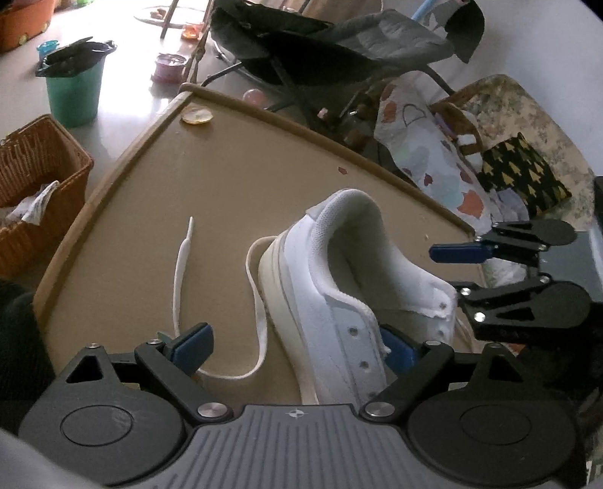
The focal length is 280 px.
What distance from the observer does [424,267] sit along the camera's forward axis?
31.0 cm

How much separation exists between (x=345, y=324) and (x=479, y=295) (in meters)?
0.13

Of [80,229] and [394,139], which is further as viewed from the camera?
[394,139]

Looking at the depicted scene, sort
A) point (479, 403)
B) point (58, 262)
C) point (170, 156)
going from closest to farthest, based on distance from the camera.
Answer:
point (479, 403), point (58, 262), point (170, 156)

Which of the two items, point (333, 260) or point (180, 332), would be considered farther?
point (333, 260)

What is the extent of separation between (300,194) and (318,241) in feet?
0.48

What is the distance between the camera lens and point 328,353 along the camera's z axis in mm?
106

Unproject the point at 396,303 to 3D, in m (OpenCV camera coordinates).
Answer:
(0.061, 0.037, 0.174)

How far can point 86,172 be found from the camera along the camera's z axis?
0.47m

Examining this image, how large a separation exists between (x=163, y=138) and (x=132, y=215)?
97mm

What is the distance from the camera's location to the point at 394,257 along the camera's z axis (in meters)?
0.17

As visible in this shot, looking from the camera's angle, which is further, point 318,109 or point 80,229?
point 318,109

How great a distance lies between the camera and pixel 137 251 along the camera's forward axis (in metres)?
0.17

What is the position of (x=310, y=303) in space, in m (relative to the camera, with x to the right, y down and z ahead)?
(0.003, 0.024, 0.114)

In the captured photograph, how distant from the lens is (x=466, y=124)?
103.8cm

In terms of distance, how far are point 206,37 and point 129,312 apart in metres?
0.99

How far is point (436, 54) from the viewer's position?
73.2 cm

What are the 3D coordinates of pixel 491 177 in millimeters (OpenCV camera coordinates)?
(818, -299, 1007)

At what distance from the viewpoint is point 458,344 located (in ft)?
0.89

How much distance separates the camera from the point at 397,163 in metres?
1.05

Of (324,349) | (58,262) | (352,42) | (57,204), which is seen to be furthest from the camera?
(352,42)

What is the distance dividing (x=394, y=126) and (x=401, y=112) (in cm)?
6.9

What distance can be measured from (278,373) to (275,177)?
18.1 centimetres
